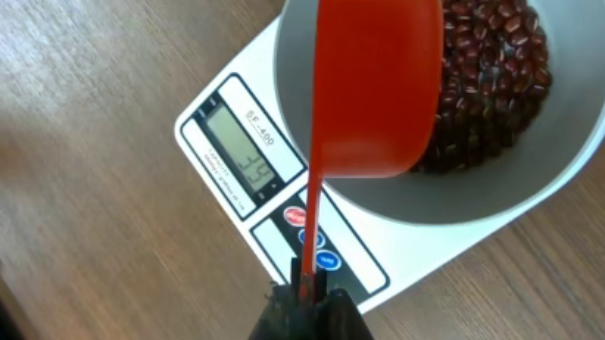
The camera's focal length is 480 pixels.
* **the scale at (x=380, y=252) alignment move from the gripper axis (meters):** right 0.031; down 0.086
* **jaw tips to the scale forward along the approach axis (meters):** 0.128
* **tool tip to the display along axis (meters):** 0.175
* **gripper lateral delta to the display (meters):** left 0.050
